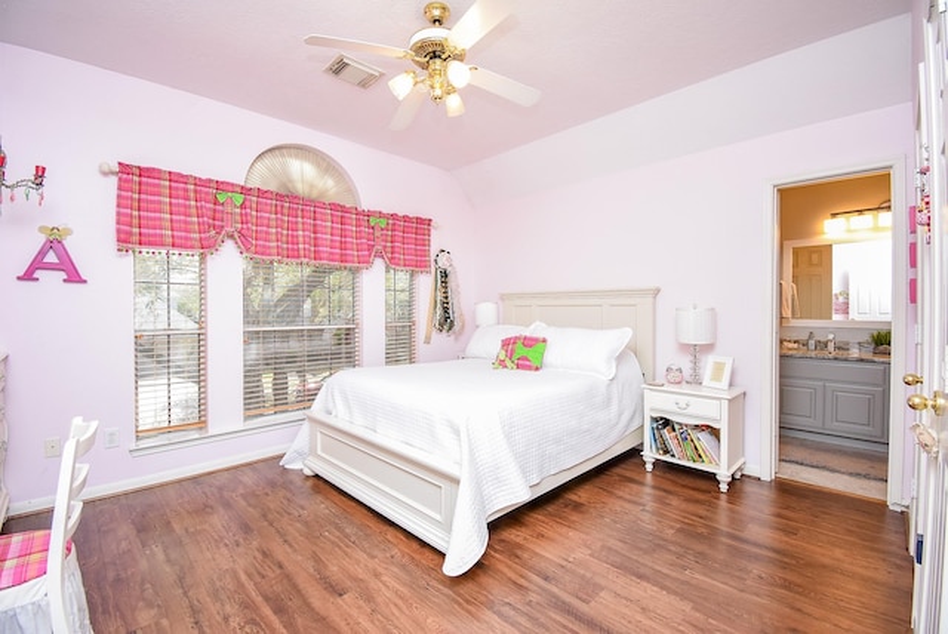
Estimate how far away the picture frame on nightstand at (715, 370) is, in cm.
311.7
